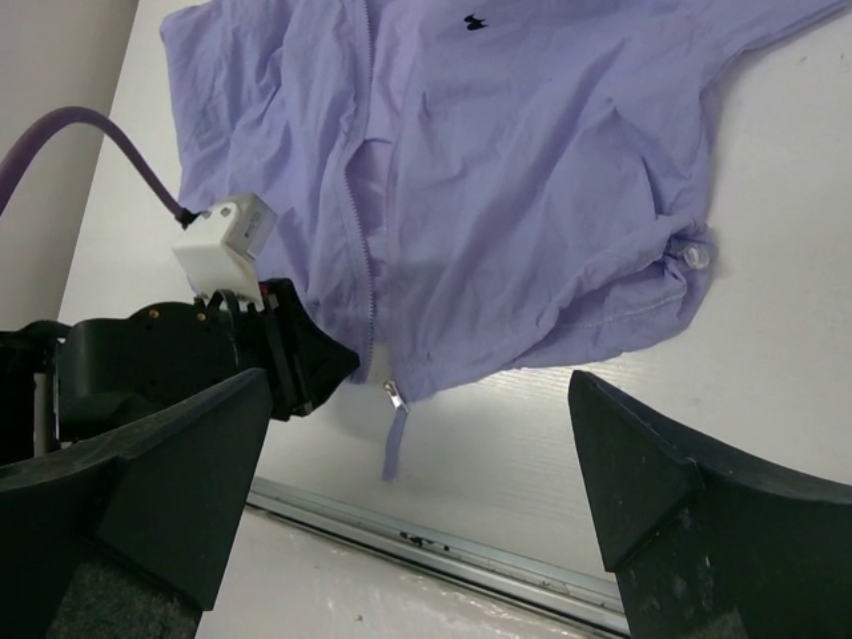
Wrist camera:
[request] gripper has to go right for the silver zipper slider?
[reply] Nope.
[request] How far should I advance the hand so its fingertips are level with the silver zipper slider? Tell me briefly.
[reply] 15.0 centimetres along the approach axis.
